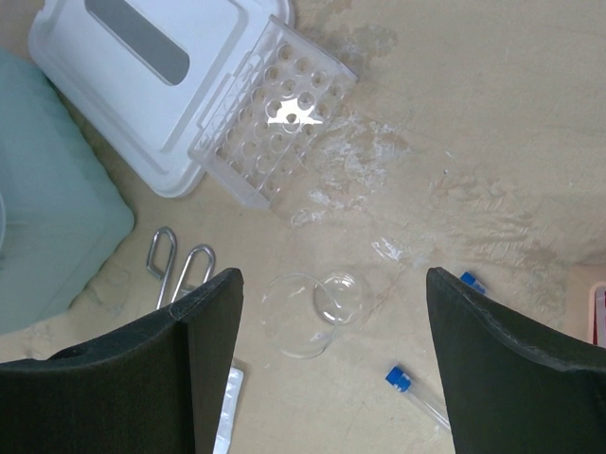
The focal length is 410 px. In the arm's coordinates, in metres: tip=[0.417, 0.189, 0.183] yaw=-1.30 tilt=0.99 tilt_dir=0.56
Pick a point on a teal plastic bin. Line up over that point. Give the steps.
Teal plastic bin: pixel (30, 215)
Spot straight below the gripper: (427, 261)
Offset right in the image ≈ -0.269 m
Offset up in the image ≈ 0.034 m
Image right, in the arm's axes = (cos(yaw), sin(yaw)) = (cos(-1.30), sin(-1.30)) = (0.267, -0.964)
Image up, in the arm's axes = (-sin(yaw), cos(yaw)) = (0.964, 0.267)
Move = offset right · image right + offset up · image up = -0.269 · (0.267, -0.964) + 0.034 · (0.964, 0.267) = (-0.039, 0.268) m
Goal = tip + move = (0.417, 0.189) + (-0.039, 0.268) = (0.378, 0.457) m
Length of the move = √((-0.039)² + 0.268²) = 0.271 m
Lined up already (within 0.02 m)? 0.271 ≥ 0.02, so no
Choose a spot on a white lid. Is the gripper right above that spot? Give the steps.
White lid: pixel (139, 57)
Spot straight below the gripper: (427, 261)
Offset right in the image ≈ -0.269 m
Offset up in the image ≈ 0.194 m
Image right, in the arm's axes = (cos(yaw), sin(yaw)) = (cos(-1.30), sin(-1.30)) = (0.267, -0.964)
Image up, in the arm's axes = (-sin(yaw), cos(yaw)) = (0.964, 0.267)
Move = offset right · image right + offset up · image up = -0.269 · (0.267, -0.964) + 0.194 · (0.964, 0.267) = (0.115, 0.311) m
Goal = tip + move = (0.417, 0.189) + (0.115, 0.311) = (0.532, 0.500) m
Length of the move = √(0.115² + 0.311²) = 0.332 m
Lined up (within 0.02 m)? 0.332 ≥ 0.02, so no
